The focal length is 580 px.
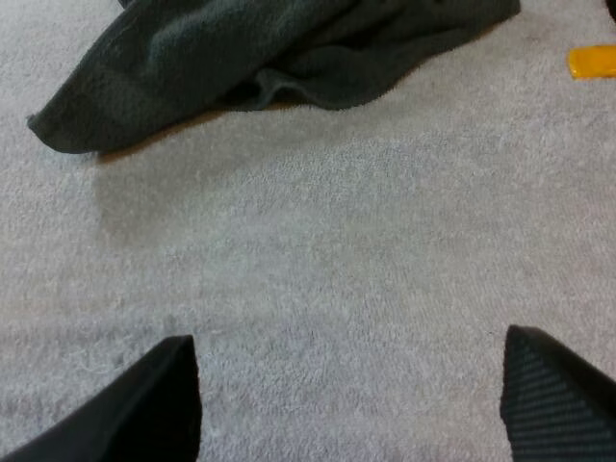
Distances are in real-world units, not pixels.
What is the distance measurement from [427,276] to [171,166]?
19.3 cm

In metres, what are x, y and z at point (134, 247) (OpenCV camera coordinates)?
(-0.112, 0.005, 0.365)

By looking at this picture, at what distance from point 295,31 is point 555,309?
0.797 feet

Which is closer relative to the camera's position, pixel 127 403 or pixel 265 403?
pixel 127 403

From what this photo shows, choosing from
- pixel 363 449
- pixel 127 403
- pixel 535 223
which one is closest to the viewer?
pixel 127 403

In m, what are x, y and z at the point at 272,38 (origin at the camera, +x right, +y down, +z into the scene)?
(-0.028, -0.135, 0.396)

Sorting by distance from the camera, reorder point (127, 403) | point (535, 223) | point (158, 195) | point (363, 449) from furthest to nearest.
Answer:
1. point (158, 195)
2. point (535, 223)
3. point (363, 449)
4. point (127, 403)

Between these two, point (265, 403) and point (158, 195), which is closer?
point (265, 403)

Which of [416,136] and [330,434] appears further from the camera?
[416,136]

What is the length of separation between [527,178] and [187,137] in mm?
229

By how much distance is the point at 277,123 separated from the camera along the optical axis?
0.41 m

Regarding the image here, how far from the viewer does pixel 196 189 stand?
0.38 metres

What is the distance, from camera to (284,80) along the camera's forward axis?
15.92 inches

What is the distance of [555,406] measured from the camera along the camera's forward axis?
0.09 m

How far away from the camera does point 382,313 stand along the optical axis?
1.009ft

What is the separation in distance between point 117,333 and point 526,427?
0.886 ft

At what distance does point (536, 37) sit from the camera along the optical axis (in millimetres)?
407

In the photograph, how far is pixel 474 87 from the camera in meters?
0.39

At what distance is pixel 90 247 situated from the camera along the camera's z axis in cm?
37.1

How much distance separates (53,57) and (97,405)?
0.50 meters

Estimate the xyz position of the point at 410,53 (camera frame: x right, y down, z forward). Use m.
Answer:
(0.068, -0.132, 0.418)

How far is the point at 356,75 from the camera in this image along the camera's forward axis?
0.41 meters

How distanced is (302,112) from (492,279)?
180 millimetres
